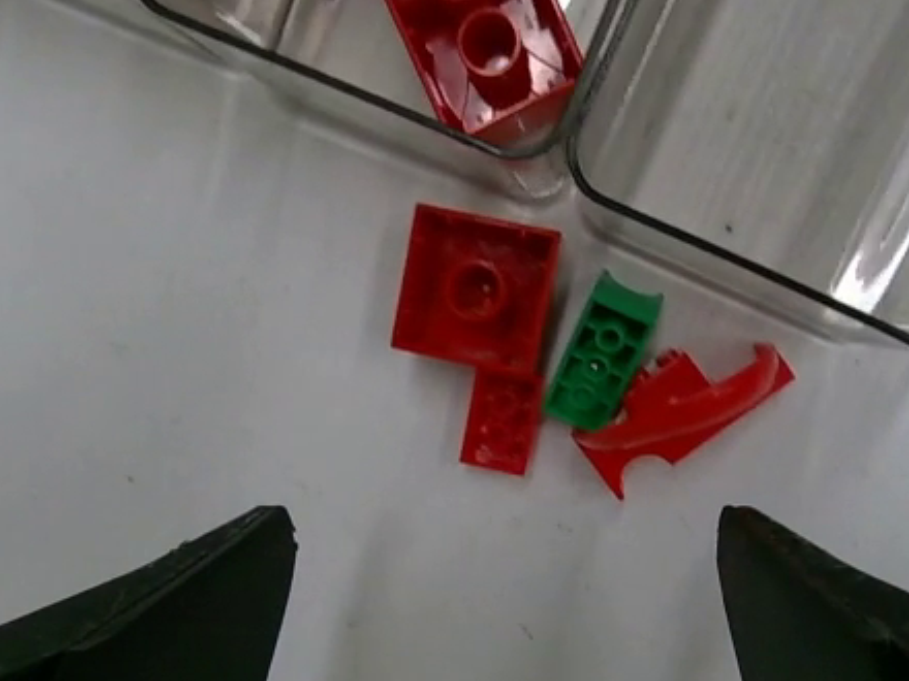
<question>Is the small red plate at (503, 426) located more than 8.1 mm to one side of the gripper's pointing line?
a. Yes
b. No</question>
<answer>a</answer>
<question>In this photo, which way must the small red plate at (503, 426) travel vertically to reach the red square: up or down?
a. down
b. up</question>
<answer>b</answer>
